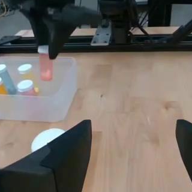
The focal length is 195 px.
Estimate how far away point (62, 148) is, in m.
0.072
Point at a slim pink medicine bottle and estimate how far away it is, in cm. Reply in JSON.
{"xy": [47, 66], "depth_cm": 34.4}
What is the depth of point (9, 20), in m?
3.343
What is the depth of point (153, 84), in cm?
41.7
